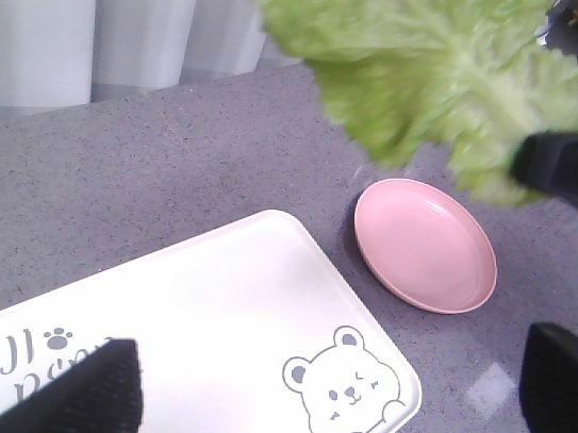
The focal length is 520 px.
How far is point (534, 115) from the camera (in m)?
0.22
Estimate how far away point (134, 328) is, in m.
0.47
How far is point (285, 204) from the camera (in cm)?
62.6
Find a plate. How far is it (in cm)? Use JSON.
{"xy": [422, 244], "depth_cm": 66.7}
